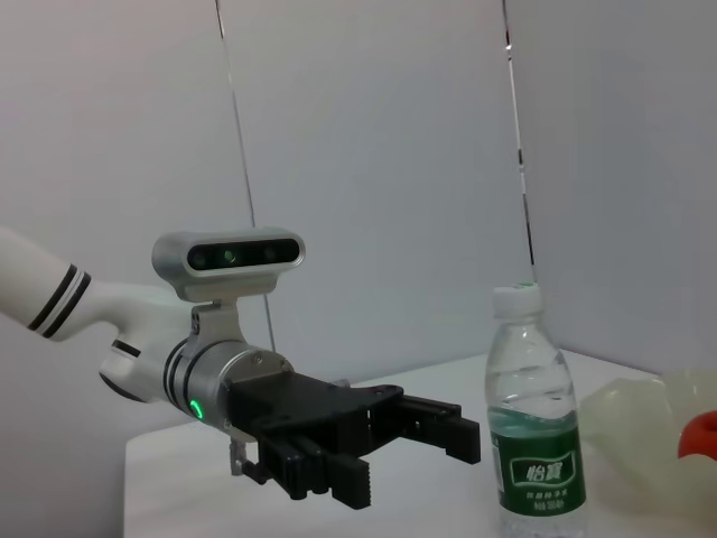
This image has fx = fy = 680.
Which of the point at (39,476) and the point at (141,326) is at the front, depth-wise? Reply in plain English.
In the comparison between the point at (39,476) and the point at (141,326), the closer to the camera is the point at (141,326).

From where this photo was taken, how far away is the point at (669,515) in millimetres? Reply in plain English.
Along the camera's viewing axis, the point at (669,515) is 490 millimeters out.

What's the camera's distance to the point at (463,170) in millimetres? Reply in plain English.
The camera sees the point at (463,170) at a depth of 988 millimeters.

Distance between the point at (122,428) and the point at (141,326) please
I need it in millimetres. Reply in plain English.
distance from the point at (122,428) to the point at (141,326) is roughly 422 millimeters

